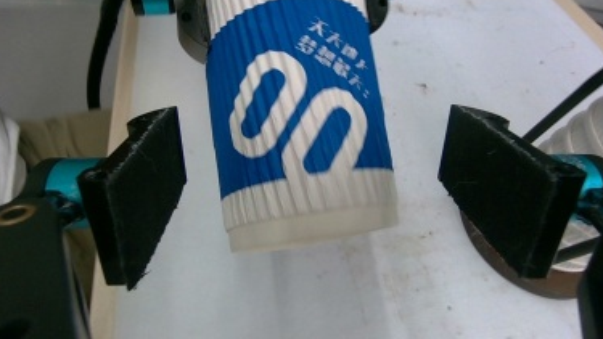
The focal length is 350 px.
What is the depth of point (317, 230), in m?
0.10
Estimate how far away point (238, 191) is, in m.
0.11
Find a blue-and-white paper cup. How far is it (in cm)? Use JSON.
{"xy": [303, 143], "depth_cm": 10.0}
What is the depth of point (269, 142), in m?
0.10
